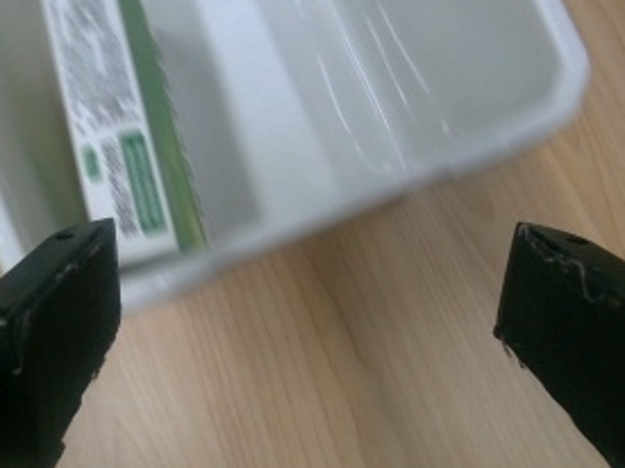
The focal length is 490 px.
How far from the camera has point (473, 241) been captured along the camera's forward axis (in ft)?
0.884

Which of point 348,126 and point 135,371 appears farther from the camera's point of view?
point 348,126

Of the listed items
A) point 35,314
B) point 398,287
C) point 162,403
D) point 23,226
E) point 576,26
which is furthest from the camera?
point 576,26

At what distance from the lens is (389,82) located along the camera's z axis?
10.90 inches

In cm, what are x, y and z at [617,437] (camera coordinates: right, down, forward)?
(4.4, 2.9, 7.6)

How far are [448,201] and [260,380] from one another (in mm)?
136

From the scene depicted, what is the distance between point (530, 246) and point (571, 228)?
20.7cm

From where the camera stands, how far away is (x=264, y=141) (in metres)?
0.265

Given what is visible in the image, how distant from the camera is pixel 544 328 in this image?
9.1 centimetres

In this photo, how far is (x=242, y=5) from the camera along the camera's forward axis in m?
0.274

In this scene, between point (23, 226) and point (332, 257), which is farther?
point (332, 257)

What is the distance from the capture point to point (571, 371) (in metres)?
0.085

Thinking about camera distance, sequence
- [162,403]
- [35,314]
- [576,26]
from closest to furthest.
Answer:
[35,314]
[162,403]
[576,26]

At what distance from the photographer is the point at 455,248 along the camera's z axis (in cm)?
26.8

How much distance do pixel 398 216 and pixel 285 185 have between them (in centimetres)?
6.2

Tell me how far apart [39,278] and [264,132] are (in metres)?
0.206

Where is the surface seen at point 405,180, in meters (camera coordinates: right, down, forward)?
(0.049, -0.029, 0.270)

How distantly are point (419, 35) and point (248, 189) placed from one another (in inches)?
5.15

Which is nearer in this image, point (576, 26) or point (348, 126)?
point (348, 126)

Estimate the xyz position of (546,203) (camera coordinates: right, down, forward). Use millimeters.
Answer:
(124, -17, 277)

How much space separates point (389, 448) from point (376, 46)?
0.213 metres

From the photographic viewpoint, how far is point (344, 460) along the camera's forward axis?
9.73 inches

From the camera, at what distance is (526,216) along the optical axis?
274 millimetres
